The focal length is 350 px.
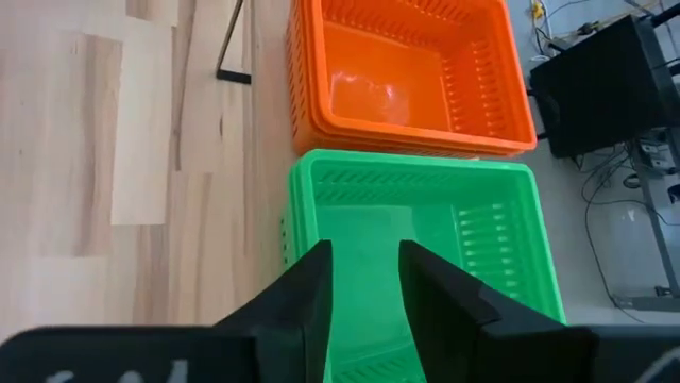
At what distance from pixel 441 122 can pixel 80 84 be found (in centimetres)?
38.8

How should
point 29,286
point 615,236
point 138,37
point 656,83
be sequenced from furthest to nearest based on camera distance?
point 615,236 → point 656,83 → point 138,37 → point 29,286

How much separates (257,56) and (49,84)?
19.0cm

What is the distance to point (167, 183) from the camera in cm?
31.4

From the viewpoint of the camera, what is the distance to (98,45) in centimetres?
31.3

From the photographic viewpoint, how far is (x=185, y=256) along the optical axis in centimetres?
30.8

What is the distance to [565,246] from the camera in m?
1.939

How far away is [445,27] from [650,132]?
7.064 feet

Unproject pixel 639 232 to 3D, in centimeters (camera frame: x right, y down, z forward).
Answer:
(203.1, 25.9, 233.0)

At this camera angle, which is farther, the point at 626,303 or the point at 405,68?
the point at 626,303

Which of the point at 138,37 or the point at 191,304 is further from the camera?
the point at 138,37

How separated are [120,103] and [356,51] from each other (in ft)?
0.850

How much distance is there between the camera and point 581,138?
1.952 metres

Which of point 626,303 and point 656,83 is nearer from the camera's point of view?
point 656,83

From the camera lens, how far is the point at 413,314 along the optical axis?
92 millimetres

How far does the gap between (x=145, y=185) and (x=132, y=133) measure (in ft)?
0.162

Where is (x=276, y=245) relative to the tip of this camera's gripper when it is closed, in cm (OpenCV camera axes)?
(-7.4, 3.3, 23.9)

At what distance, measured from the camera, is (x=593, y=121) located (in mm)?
1897

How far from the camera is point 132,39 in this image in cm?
32.7

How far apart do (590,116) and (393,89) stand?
6.604 feet

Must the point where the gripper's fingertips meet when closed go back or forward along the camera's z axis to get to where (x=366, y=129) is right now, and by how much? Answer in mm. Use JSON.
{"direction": "forward", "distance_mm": 147}

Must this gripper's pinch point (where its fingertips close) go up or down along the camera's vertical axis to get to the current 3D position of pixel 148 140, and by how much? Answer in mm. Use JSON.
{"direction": "up", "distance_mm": 67}

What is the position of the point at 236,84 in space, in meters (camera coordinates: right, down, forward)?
(-0.110, -0.116, 0.367)

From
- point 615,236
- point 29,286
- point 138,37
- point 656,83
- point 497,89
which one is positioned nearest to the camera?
point 29,286

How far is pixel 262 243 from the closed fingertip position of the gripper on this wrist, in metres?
0.251

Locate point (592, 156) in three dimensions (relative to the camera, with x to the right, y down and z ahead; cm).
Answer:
(166.8, -24.7, 227.1)

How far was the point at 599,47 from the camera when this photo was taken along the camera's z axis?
1886mm
